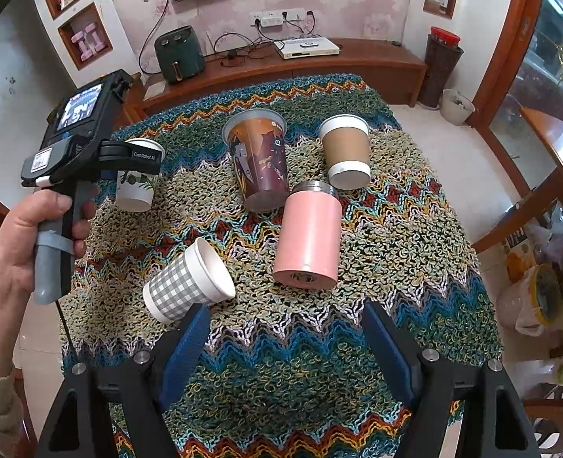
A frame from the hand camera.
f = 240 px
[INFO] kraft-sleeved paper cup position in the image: (347, 151)
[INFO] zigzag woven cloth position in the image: (402, 262)
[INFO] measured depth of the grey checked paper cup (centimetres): 21.4
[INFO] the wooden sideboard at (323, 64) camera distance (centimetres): 107.8
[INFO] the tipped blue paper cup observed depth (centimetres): Not in frame
